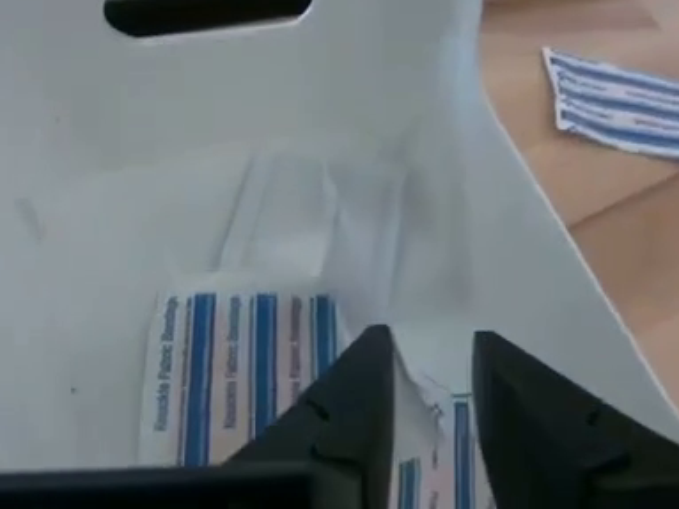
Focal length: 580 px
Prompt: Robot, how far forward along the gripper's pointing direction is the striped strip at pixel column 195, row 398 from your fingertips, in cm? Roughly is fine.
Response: 4

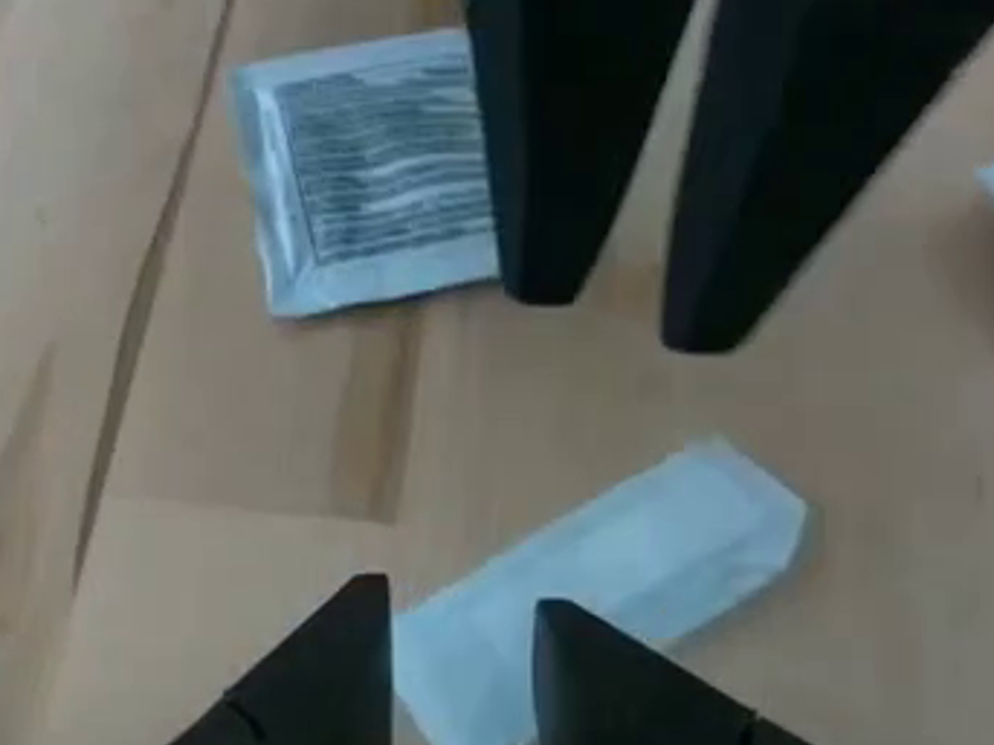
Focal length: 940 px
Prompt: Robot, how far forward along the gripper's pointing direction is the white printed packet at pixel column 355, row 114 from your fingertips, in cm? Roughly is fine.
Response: 8

